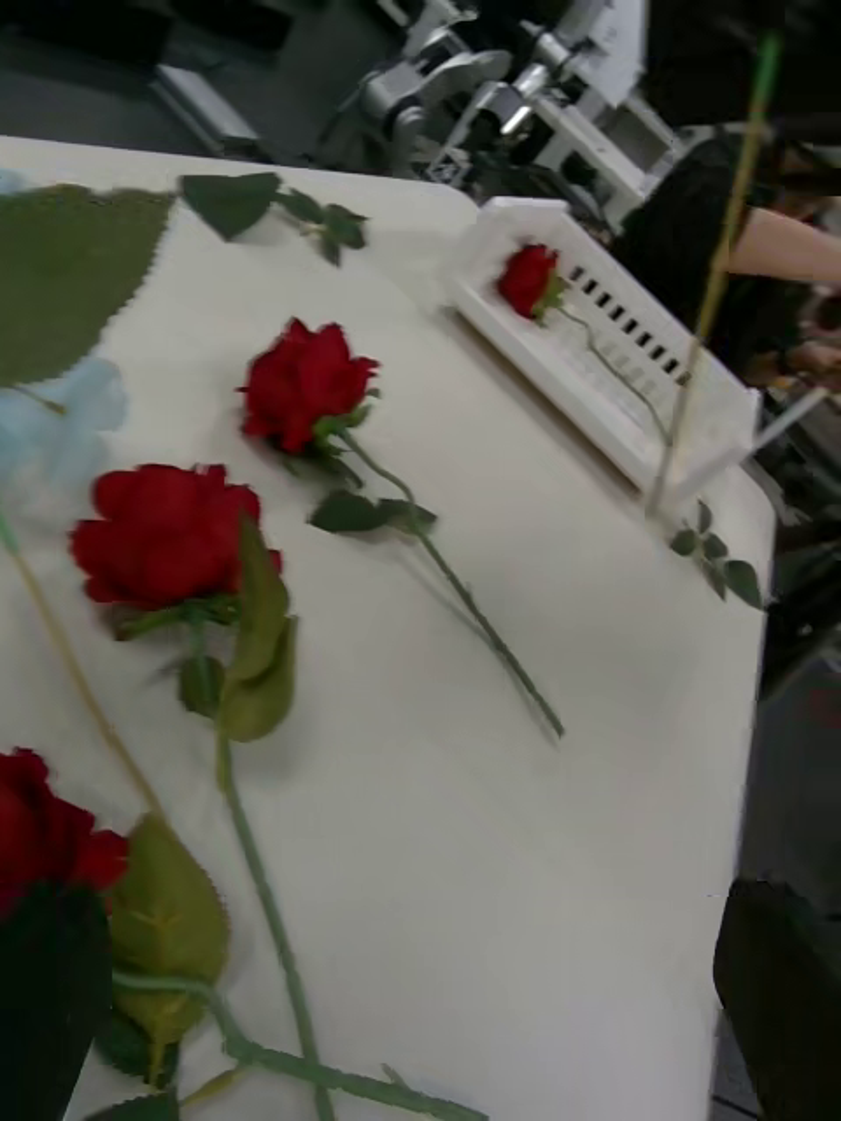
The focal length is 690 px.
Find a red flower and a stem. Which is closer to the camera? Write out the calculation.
Red flower: at (288, 391), depth ≈ 40.4 cm
Stem: at (416, 519), depth ≈ 48.4 cm
Depths: 40.4 < 48.4
Closer to the camera: red flower
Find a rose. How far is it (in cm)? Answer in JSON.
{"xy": [65, 834], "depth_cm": 22.4}
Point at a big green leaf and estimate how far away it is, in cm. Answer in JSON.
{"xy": [62, 270], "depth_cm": 26.5}
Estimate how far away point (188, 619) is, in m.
0.310
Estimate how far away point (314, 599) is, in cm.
38.8
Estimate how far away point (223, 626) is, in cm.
34.1
